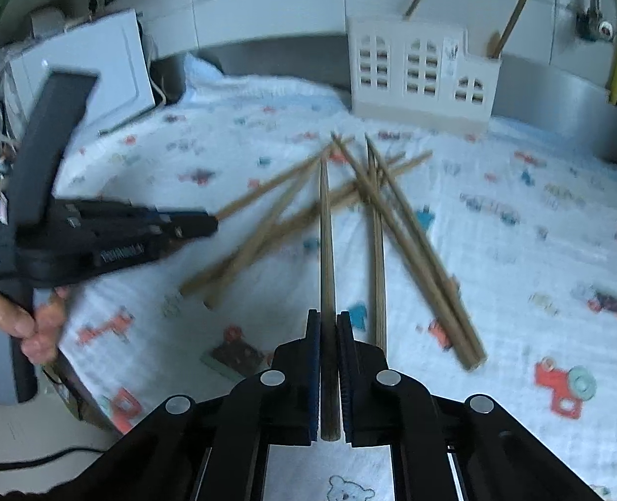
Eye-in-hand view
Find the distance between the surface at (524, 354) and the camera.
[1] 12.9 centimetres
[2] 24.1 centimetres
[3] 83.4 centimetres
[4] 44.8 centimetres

1

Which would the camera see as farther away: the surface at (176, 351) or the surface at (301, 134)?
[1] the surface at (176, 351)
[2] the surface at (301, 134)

2

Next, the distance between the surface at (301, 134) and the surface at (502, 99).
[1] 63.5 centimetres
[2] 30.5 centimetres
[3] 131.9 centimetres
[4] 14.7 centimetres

2

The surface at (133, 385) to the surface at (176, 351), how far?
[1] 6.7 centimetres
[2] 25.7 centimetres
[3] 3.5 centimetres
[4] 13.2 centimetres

3

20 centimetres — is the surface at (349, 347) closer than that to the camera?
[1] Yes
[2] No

1

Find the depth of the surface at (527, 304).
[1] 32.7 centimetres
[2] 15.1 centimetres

2

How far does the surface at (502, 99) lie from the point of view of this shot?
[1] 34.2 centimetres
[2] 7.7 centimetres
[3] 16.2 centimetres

1

